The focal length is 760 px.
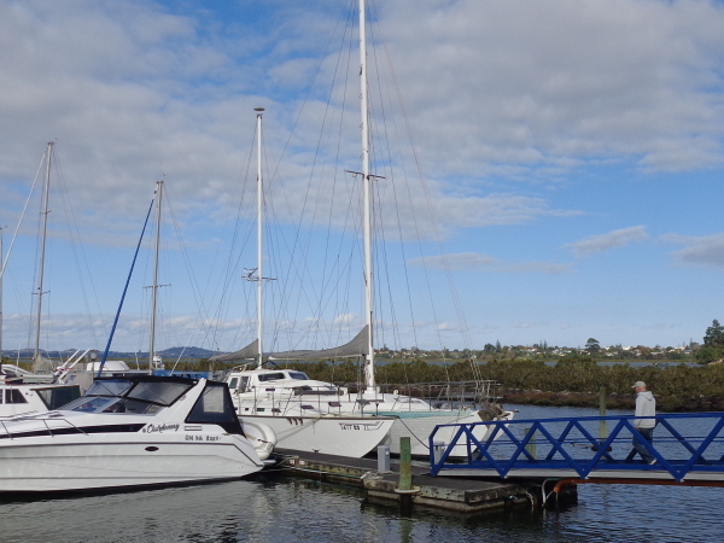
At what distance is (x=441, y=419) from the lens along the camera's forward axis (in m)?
25.5

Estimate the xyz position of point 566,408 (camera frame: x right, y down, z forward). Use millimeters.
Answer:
(13857, 9391, 53356)

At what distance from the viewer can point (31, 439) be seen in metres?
18.7

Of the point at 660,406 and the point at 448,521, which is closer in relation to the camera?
the point at 448,521

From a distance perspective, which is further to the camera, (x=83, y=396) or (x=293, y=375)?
(x=293, y=375)

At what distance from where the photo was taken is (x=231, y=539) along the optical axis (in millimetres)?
16150

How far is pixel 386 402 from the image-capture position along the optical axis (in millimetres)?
27028

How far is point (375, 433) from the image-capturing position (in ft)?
82.6

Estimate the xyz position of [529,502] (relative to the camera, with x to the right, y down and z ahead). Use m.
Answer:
(4.08, 5.72, 19.27)

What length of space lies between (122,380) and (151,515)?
584 cm

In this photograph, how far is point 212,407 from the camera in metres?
22.2

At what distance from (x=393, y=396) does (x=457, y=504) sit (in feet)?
29.7

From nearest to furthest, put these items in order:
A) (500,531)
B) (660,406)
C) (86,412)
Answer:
(500,531) < (86,412) < (660,406)

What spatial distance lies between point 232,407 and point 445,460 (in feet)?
21.6

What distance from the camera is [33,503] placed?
61.3ft

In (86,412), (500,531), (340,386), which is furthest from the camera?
(340,386)

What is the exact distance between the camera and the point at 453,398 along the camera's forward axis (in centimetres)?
2947

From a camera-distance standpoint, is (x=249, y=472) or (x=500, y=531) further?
(x=249, y=472)

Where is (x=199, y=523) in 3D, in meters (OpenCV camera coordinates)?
(-3.80, 5.87, 17.59)

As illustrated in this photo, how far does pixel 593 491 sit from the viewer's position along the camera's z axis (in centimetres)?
2201

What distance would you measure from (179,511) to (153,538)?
266cm

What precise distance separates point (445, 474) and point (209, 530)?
7.04 metres

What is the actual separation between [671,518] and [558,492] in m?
2.58
